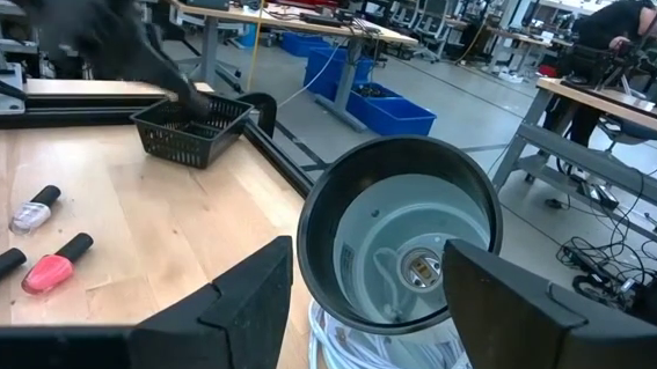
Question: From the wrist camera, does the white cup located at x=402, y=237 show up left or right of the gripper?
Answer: Right.

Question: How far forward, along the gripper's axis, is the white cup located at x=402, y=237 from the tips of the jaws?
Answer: 16.8 centimeters.

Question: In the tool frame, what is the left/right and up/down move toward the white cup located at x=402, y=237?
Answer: 4.8 centimeters to the right / 8.5 centimeters down.

